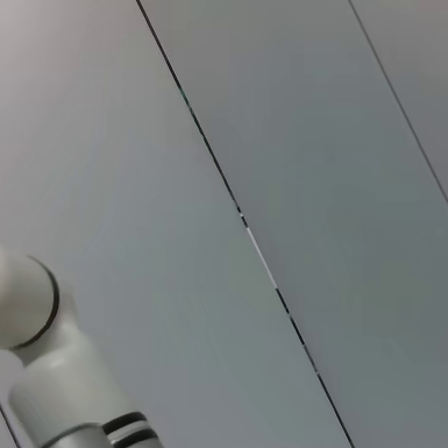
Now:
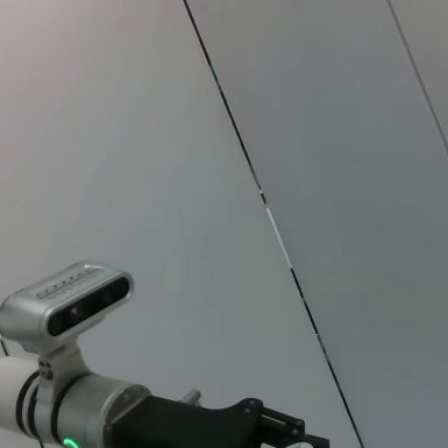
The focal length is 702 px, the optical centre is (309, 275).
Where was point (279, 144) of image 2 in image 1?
[254, 160]
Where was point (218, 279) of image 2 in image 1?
[201, 298]
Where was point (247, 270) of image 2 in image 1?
[230, 287]
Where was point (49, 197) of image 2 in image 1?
[26, 226]
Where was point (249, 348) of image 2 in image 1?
[237, 365]
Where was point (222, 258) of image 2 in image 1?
[205, 277]
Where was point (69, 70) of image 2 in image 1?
[39, 99]
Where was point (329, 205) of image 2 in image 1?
[308, 216]
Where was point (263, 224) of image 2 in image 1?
[243, 240]
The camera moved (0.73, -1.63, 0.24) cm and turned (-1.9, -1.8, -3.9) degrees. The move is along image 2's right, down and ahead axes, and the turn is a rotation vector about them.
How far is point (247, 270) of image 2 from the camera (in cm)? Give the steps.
Same point in image 1: (230, 287)
Lens distortion: small
Corrected for the turn = (230, 287) rotated by (1.9, 1.8, 3.9) degrees = (252, 259)
Disparity in y = 259 − 270 = -11 px
Pixels from centre = 259 − 275 = -16 px
Depth = (focal length × move down − pixels from centre × move ahead) / disparity = (702 × (-1.63) − (-16) × 0.24) / (-11) = (-1144.26 − (-3.84)) / (-11) = -1140.42 / (-11) = 103.7 cm
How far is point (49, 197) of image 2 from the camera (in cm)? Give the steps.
Same point in image 1: (26, 226)
Lens distortion: small
Corrected for the turn = (26, 226) rotated by (1.9, 1.8, 3.9) degrees = (55, 185)
Disparity in y = 185 − 197 = -12 px
Pixels from centre = 185 − 275 = -90 px
Depth = (focal length × move down − pixels from centre × move ahead) / disparity = (702 × (-1.63) − (-90) × 0.24) / (-12) = (-1144.26 − (-21.6)) / (-12) = -1122.66 / (-12) = 93.6 cm
